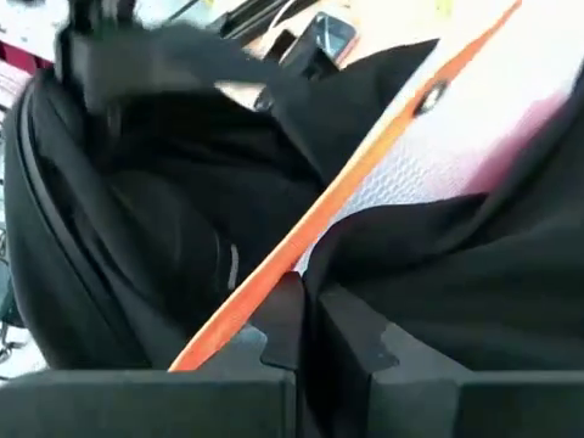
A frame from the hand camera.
<question>distance from camera to the point at (179, 82) (inches)? No need to be exact. Just the number.</question>
<answer>6</answer>
<question>Taking the point at (497, 387) as the reference, how far behind it is the point at (284, 57) in depth (inches)? No need to be exact. Just the number.</question>
<answer>19</answer>
<question>Say how much deeper the point at (470, 298) sits than the point at (157, 49). (Unit: inches) No need to be exact. Just the number.</question>
<answer>1</answer>
<question>How long would a straight line from the point at (157, 49) to the point at (497, 387) be (inches)? No need to be exact. Just the number.</question>
<answer>6</answer>
